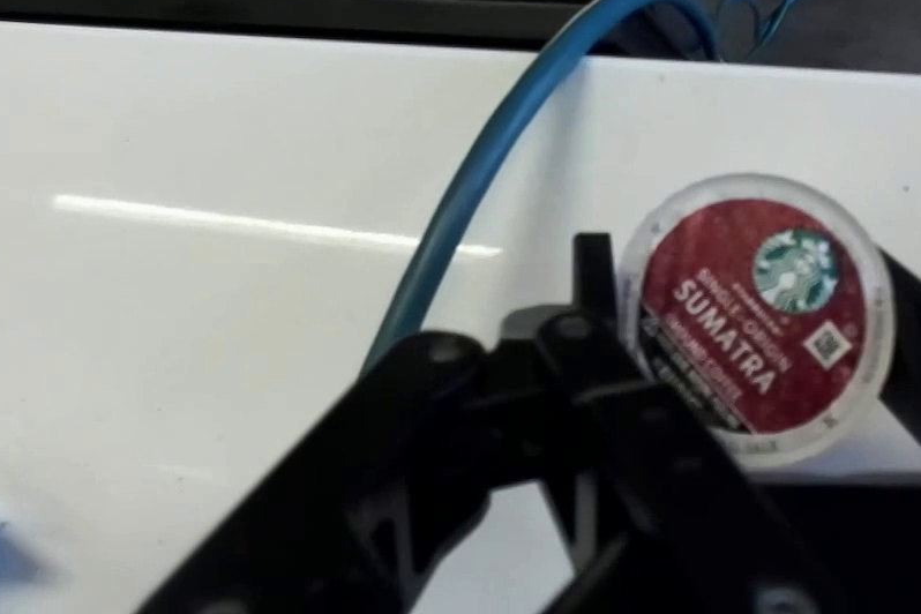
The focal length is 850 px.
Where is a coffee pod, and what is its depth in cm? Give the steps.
Pixel: (758, 320)
Edge pixels: (658, 206), (866, 407)
Size in pixels = sqrt((866 - 658)^2 + (407 - 206)^2) = 289 px
Physical size: about 4.8 cm
Distance = focal length * physical size / size in pixels = 850 * 4.8 / 289 = 14.1 cm
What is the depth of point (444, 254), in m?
0.196
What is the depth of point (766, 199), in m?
0.146
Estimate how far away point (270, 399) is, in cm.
24.9
